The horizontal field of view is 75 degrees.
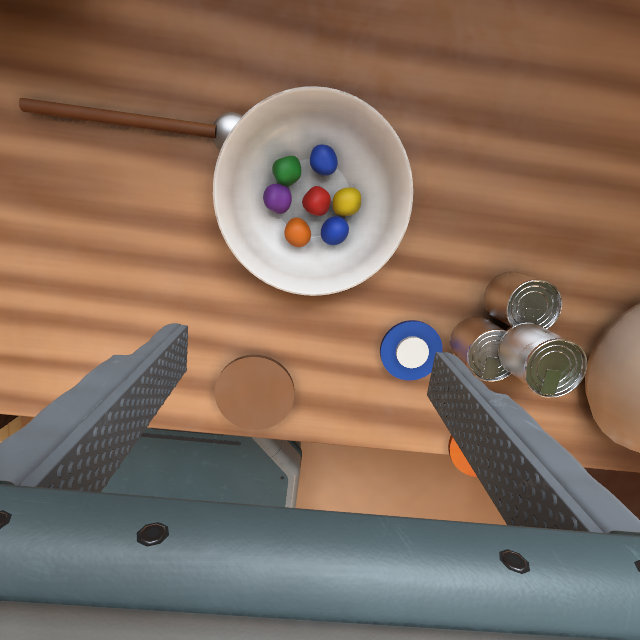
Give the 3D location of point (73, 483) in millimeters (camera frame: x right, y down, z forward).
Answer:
(-60, 40, 102)

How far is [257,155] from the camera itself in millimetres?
399

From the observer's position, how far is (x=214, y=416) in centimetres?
48.8

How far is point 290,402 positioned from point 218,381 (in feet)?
0.277

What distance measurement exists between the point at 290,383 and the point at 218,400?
84mm

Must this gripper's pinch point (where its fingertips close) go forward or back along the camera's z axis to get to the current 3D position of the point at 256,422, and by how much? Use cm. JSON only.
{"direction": "forward", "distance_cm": 27.6}

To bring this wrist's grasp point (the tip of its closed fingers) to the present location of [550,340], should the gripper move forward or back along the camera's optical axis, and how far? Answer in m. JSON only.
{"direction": "forward", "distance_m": 0.154}

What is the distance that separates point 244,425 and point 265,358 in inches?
3.39

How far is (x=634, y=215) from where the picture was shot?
44.5 cm

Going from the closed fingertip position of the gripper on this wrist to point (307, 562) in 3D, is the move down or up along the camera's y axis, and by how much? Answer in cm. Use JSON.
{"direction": "down", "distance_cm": 1.7}

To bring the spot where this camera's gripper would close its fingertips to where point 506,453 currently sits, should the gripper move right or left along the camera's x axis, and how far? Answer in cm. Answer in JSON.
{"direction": "right", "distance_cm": 6.3}

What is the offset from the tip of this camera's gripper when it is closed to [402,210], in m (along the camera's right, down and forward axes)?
(0.081, -0.122, 0.181)

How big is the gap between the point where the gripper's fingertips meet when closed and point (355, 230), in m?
0.249

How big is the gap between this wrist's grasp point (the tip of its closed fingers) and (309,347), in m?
0.263

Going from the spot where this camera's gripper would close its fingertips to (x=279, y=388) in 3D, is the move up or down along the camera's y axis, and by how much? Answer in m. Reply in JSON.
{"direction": "down", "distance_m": 0.057}

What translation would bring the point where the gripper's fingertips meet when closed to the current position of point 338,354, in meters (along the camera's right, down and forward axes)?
(0.025, 0.019, 0.266)

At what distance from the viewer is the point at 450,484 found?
4.419 feet

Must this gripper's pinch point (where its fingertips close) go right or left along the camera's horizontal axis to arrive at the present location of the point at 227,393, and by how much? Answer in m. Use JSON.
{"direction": "left", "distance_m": 0.100}

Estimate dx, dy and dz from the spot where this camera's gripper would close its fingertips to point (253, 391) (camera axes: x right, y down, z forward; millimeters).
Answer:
(-71, 61, 266)

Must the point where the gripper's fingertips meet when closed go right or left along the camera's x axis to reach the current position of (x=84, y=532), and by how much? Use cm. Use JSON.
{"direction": "left", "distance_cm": 3.2}
